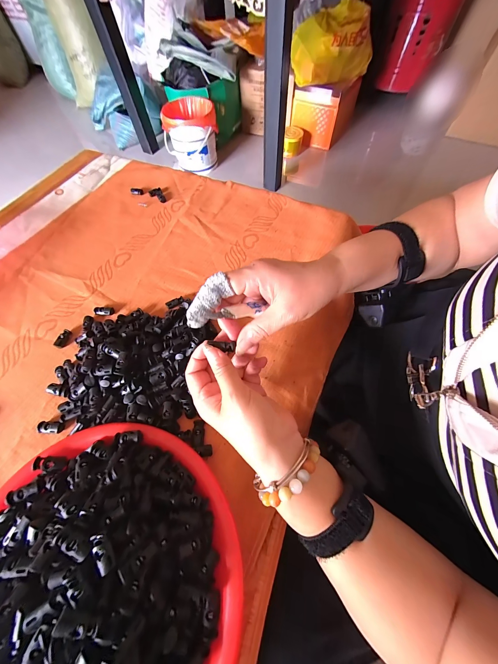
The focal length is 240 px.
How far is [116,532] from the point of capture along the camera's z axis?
192mm

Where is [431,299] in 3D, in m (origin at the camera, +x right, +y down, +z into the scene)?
(0.233, -0.042, 0.303)

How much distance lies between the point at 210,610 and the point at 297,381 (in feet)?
0.717

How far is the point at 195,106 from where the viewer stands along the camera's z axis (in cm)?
125.3

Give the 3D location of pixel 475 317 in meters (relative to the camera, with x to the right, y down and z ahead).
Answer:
(0.166, -0.011, 0.174)

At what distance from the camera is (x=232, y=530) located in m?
0.219

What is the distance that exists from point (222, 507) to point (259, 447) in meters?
0.088

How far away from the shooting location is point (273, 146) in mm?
1196

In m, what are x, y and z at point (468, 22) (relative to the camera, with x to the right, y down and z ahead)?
(1.299, -1.834, 1.408)

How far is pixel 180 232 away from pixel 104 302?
184 mm

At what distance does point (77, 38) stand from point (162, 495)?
247.0cm

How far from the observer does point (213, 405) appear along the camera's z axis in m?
0.216

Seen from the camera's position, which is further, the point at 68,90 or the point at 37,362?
the point at 68,90

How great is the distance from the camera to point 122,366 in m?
0.280

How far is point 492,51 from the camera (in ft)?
3.881

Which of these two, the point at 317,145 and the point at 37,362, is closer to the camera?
the point at 37,362

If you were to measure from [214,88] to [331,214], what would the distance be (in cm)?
141.5

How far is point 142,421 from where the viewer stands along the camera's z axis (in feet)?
0.878

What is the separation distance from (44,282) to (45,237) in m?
0.114

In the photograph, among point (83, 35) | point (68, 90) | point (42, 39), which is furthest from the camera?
point (68, 90)

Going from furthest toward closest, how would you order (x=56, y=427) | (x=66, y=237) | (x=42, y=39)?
(x=42, y=39)
(x=66, y=237)
(x=56, y=427)

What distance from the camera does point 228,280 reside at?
0.203 m

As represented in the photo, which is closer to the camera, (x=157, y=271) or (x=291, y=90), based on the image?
(x=157, y=271)
